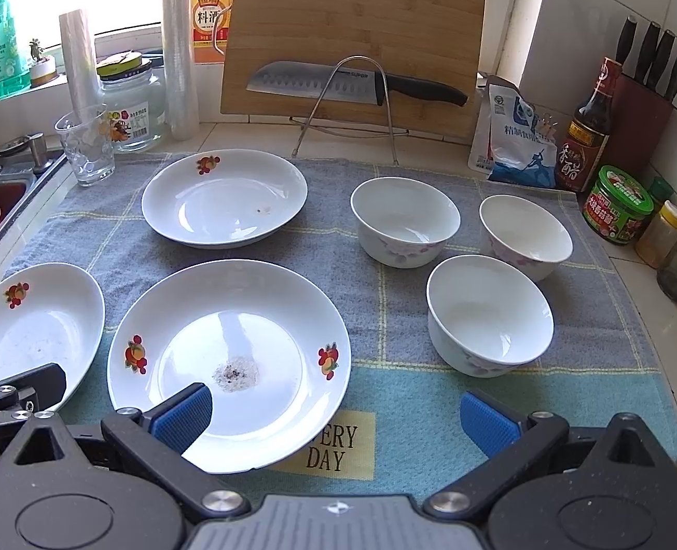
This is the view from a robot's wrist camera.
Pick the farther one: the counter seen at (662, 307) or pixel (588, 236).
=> pixel (588, 236)
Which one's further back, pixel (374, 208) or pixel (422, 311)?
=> pixel (374, 208)
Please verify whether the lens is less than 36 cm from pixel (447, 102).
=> no
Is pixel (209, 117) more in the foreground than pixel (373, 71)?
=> no
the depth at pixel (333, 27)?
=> 45 cm
